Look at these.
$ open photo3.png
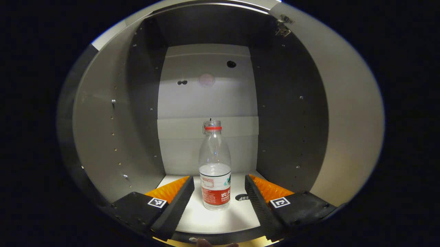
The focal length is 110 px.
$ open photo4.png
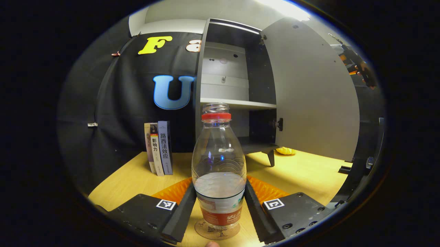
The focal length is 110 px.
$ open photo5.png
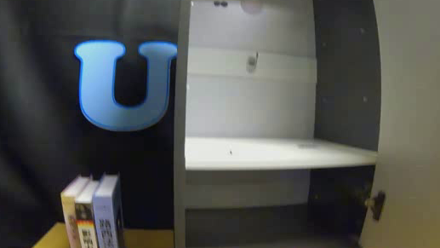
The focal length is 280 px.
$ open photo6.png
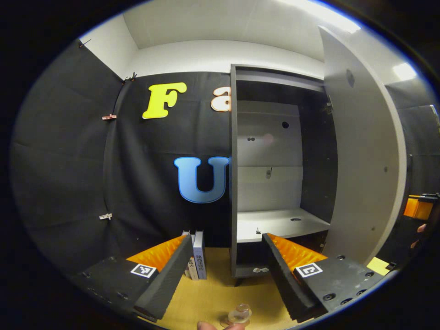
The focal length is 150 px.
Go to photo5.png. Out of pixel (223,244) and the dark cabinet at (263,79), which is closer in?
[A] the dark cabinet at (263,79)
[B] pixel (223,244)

[B] pixel (223,244)

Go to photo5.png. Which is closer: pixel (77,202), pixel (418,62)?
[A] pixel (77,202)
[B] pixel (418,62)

[B] pixel (418,62)

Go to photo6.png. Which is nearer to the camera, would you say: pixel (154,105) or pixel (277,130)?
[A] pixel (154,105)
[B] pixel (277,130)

[B] pixel (277,130)

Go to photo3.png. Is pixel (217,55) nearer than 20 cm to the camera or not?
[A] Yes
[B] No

[B] No

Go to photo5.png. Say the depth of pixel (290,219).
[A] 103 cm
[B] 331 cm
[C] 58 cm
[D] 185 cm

[C] 58 cm

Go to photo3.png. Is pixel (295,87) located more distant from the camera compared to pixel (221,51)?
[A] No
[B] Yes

[A] No

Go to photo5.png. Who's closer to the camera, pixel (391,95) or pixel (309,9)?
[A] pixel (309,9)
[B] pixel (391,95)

[B] pixel (391,95)

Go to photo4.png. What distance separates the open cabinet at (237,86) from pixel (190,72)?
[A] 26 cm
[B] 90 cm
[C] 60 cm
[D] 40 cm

[D] 40 cm

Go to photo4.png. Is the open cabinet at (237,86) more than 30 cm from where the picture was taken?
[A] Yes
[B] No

[A] Yes

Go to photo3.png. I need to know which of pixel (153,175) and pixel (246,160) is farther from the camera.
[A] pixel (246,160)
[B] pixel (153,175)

[A] pixel (246,160)

